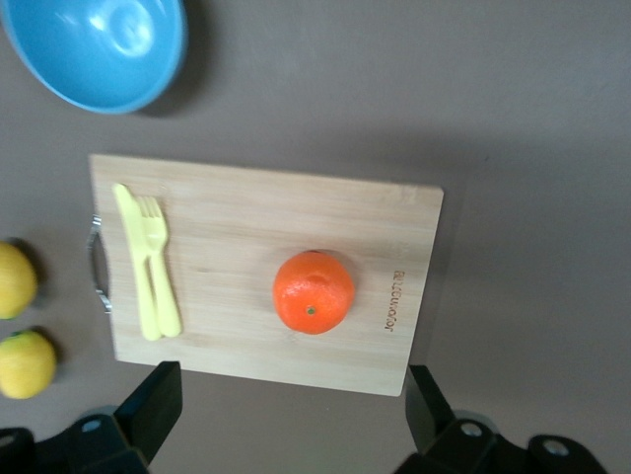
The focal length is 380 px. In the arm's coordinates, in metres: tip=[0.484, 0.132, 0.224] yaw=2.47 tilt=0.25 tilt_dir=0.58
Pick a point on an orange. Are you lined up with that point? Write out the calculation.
Orange: pixel (314, 288)
Where the gripper would land: (324, 234)
Gap right in the image: about -0.006 m
Gap up in the image: about -0.031 m
Image right, in the arm's axes = (cos(yaw), sin(yaw)) = (cos(2.47), sin(2.47)) = (-0.783, 0.622)
Image up, in the arm's axes = (-sin(yaw), cos(yaw)) = (-0.622, -0.783)
Move = gap right * image right + gap up * image up = -0.006 * (-0.783, 0.622) + (-0.031) * (-0.622, -0.783) = (0.024, 0.021) m
New position = tip + move = (0.484, 0.132) + (0.024, 0.021) = (0.508, 0.153) m
Length of the move = sqrt(0.024^2 + 0.021^2) = 0.032 m
Lined up (within 0.02 m)? 0.032 >= 0.02, so no
